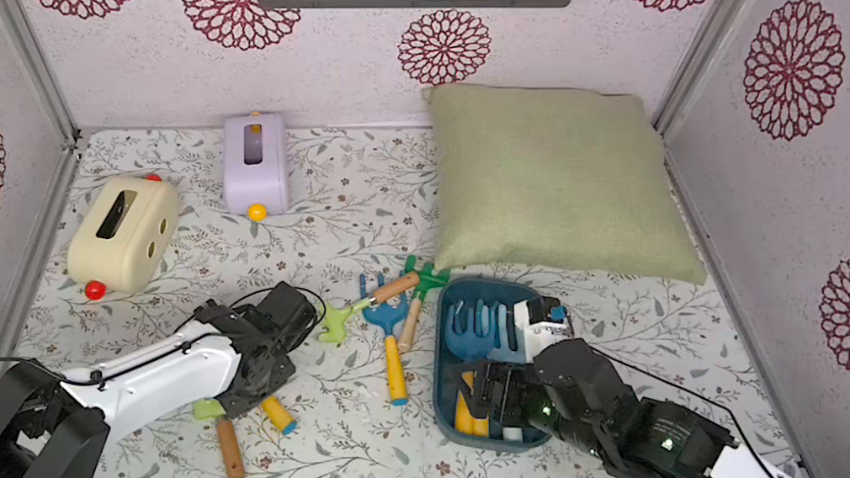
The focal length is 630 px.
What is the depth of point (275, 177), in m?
1.042
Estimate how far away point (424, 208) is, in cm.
112.7
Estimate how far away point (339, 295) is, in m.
1.010
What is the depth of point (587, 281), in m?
1.030
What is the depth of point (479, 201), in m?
0.996
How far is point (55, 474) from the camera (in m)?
0.430
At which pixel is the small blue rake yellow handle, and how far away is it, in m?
(390, 315), 0.982 m
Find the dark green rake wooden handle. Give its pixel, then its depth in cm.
(429, 278), 101.8 cm
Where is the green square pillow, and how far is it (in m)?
(542, 179), 0.996 m
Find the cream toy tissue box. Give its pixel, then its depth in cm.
(123, 230), 96.5 cm
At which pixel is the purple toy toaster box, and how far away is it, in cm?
(256, 173), 105.0 cm
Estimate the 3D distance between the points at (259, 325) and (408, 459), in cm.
31.4
